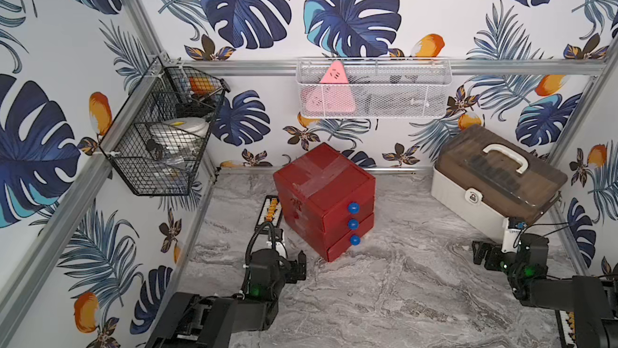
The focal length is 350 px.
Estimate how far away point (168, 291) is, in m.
1.00
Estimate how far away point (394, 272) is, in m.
0.99
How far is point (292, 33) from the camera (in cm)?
89.6
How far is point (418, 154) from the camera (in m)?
1.23
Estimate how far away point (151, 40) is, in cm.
87.7
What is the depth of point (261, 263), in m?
0.72
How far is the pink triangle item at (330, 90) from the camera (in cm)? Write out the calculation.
Edge pixels: (330, 66), (330, 113)
Actual size: about 11.8 cm
Size in the image = 113 - 66 = 47 px
Depth = focal length * actual size / size in the image = 350 * 11.8 / 47 = 87.9 cm
